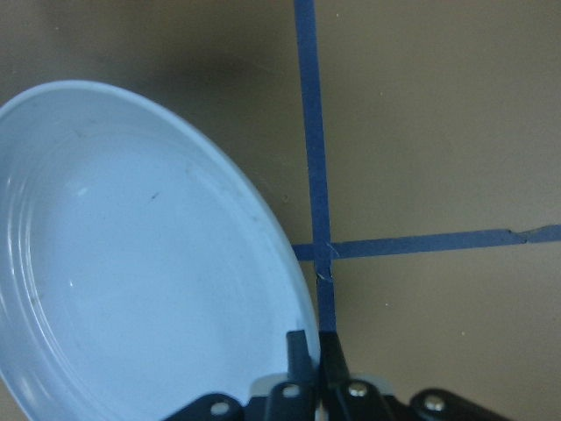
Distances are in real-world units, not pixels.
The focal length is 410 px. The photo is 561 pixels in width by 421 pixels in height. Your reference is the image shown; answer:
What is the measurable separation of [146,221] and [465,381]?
207mm

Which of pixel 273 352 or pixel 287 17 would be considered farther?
pixel 287 17

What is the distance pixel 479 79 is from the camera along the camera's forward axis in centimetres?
21.0

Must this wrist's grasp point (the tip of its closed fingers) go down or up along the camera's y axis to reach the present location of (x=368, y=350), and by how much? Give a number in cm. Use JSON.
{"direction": "down", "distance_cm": 2.4}

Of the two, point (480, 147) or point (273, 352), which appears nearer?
point (273, 352)

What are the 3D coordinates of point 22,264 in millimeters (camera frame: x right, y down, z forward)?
(-129, 26, 201)

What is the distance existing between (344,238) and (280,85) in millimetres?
89

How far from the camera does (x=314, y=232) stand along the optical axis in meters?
0.228

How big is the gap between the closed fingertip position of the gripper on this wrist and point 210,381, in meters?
0.053

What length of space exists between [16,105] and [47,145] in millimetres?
21

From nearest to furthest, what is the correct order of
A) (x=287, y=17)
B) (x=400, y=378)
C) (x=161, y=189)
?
(x=161, y=189) < (x=287, y=17) < (x=400, y=378)

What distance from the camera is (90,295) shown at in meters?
0.197

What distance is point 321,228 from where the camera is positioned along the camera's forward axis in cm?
22.7

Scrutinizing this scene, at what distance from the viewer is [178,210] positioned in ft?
0.535

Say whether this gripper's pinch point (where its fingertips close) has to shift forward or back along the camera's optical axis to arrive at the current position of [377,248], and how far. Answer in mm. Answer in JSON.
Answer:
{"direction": "forward", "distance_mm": 69}

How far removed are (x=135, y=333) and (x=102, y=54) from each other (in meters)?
0.143

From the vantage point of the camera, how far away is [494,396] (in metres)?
0.246

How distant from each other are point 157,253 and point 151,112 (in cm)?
6.0

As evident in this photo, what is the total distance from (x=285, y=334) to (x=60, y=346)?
0.406 feet

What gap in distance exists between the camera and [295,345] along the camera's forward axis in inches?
5.76

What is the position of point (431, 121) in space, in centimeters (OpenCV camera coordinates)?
(7.9, -4.8, 21.5)

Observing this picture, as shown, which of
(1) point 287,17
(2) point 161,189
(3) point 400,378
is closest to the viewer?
(2) point 161,189

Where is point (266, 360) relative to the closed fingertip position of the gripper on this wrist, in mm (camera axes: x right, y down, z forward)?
(-19, 4, 10)

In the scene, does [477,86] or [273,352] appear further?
[477,86]

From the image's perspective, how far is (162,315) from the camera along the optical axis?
18.2 cm

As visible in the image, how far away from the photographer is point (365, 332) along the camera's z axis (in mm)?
239

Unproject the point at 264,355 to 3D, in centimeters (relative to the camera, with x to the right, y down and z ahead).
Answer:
(-0.7, 6.0, 17.0)
